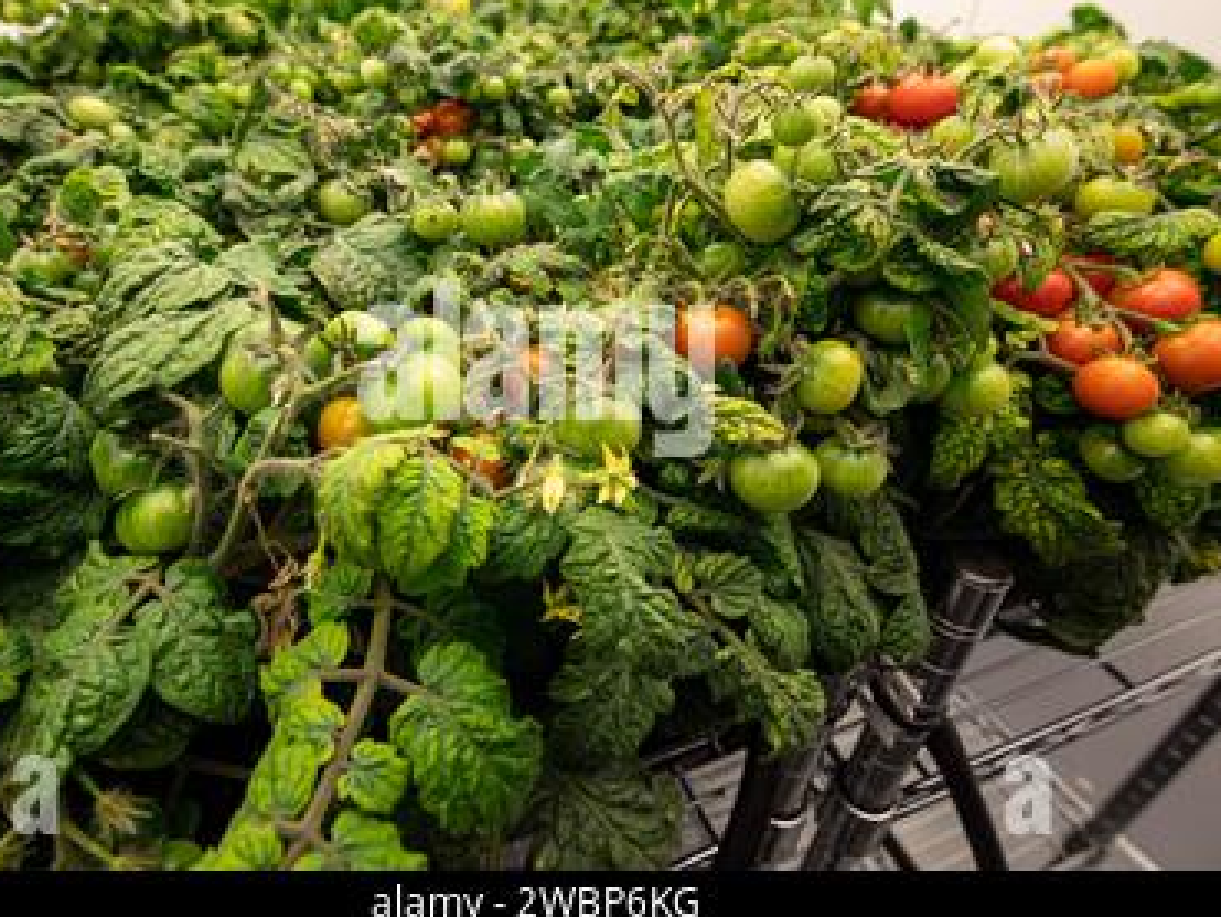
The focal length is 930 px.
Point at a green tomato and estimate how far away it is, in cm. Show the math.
Pixel: (415, 392)
Edge pixels: (362, 408), (461, 379)
Size in pixels = √((461 - 362)² + (408 - 379)²) = 103 px
True size ≈ 2.4 cm
Distance = focal length × true size / size in pixels = 930 × 2.4 / 103 = 21.7 cm
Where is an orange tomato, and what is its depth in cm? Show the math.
Pixel: (1116, 388)
Edge pixels: (1073, 382), (1159, 392)
Size in pixels = √((1159 - 1073)² + (392 - 382)²) = 87 px
True size ≈ 2.6 cm
Distance = focal length × true size / size in pixels = 930 × 2.6 / 87 = 27.8 cm
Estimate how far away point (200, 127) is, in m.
0.396
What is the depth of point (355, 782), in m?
0.194
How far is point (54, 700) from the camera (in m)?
0.200
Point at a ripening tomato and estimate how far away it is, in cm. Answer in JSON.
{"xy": [1206, 355], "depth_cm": 28.1}
